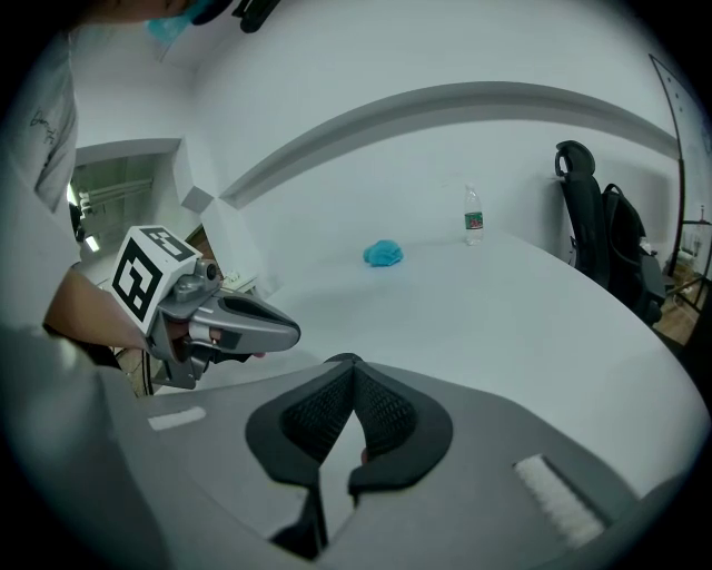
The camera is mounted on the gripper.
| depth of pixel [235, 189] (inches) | 41.6 |
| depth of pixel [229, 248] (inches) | 47.4 |
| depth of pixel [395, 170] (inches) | 30.3 |
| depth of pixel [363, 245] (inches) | 39.2 |
